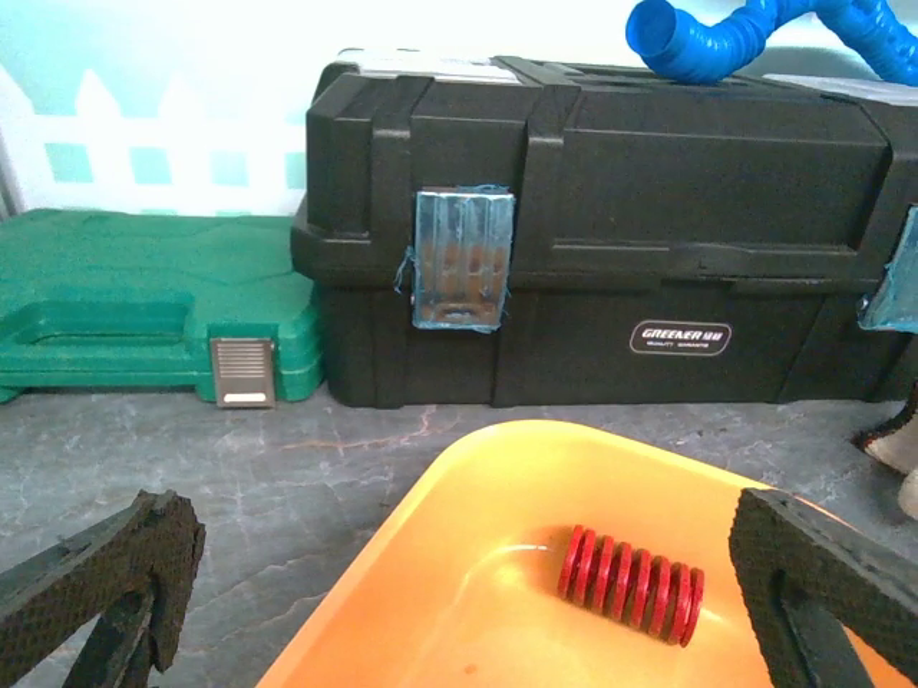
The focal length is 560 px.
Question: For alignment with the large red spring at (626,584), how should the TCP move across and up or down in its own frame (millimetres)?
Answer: Move the gripper 61 millimetres to the right and 107 millimetres down.

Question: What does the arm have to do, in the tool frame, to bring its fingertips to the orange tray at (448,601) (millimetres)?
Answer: The fingertips will meet the orange tray at (448,601) after a gripper-frame move of 10 millimetres to the left, 121 millimetres down and 91 millimetres forward.

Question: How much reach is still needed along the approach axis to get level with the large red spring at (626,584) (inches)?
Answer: Around 3.5 inches to go.

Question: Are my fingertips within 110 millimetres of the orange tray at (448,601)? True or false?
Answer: False

